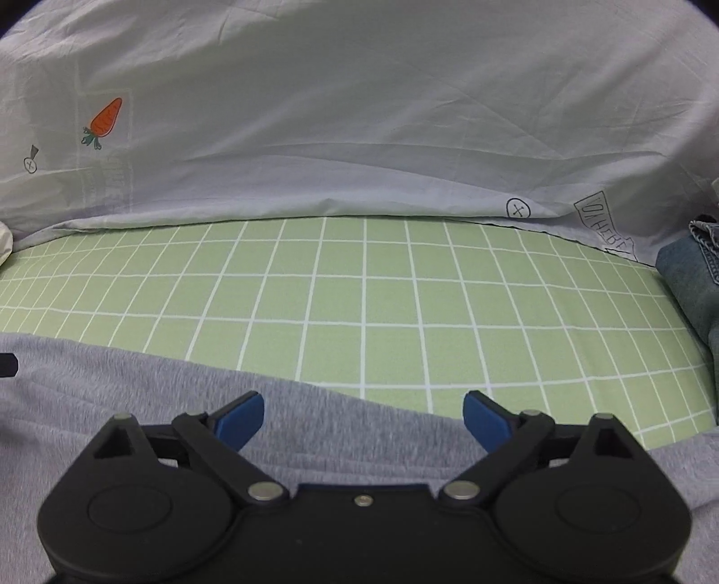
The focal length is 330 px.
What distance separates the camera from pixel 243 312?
228 mm

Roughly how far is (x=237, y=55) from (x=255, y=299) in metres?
0.22

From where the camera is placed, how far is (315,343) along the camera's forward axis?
0.21 meters

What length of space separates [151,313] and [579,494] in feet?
0.90

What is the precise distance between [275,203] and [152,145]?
0.523ft

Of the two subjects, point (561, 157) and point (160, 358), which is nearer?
point (160, 358)

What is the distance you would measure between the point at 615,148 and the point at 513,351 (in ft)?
0.81

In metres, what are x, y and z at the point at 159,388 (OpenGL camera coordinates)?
(-0.130, -0.048, -0.177)

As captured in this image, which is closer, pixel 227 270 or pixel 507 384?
pixel 507 384

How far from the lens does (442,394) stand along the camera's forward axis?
191 mm

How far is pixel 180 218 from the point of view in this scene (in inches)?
11.78

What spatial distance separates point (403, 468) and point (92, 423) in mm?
197

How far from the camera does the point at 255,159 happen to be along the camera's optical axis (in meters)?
0.30

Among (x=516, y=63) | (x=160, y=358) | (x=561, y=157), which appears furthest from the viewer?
(x=561, y=157)

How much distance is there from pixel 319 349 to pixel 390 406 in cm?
6.1

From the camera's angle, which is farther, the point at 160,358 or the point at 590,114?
the point at 590,114

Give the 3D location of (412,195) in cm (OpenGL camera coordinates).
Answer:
(4.4, 11.4, -31.1)

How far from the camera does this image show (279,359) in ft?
0.67

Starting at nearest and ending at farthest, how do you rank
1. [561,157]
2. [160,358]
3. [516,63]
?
1. [160,358]
2. [516,63]
3. [561,157]

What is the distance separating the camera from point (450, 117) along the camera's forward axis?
269 mm

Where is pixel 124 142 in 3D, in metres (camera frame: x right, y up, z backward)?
(-0.263, 0.184, -0.256)

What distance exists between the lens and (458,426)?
6.68 inches

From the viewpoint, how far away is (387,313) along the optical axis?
23.2 centimetres
